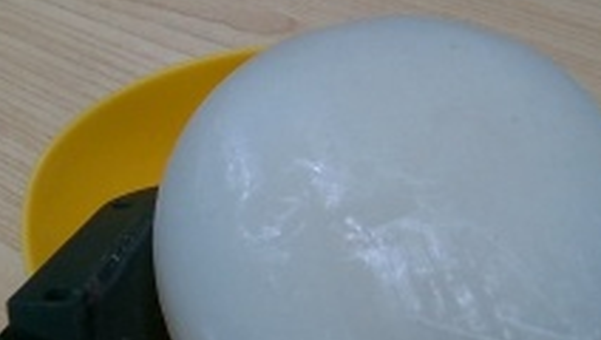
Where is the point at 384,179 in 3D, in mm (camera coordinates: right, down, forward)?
(9, 1, 68)

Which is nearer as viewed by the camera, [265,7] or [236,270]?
[236,270]

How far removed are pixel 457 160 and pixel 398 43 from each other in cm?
1.8

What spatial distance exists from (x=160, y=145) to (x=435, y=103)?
4.8cm

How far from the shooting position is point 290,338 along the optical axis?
0.064 m

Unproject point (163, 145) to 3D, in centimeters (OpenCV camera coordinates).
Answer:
(-2.2, -0.4, 10.1)

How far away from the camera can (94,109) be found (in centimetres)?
11.1

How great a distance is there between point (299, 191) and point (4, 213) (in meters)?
0.126

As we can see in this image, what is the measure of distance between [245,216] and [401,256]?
1.8cm

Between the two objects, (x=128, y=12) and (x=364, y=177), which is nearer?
(x=364, y=177)

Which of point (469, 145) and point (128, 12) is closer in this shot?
point (469, 145)

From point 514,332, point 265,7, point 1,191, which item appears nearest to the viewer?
point 514,332

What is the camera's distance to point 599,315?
0.208 ft

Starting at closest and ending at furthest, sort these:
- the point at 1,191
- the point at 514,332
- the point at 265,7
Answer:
the point at 514,332 < the point at 1,191 < the point at 265,7

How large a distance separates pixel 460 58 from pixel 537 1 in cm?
12.3

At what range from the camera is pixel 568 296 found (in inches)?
2.50

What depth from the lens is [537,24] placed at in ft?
0.587

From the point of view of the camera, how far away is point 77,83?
185 millimetres

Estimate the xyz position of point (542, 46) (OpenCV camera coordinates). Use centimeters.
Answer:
(7.0, -3.5, 17.5)

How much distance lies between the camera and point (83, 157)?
105 millimetres

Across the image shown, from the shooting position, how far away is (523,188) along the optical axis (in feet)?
0.222

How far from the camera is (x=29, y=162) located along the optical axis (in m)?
0.174

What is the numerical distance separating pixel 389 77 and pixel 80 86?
0.133m
